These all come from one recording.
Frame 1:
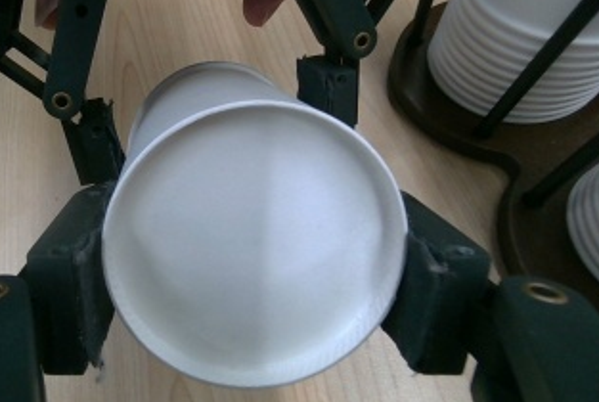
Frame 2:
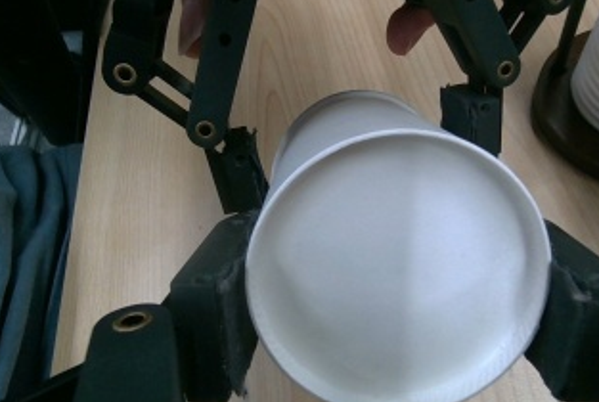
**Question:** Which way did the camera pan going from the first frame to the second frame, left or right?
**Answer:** Left

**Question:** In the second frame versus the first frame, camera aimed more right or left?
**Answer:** Left

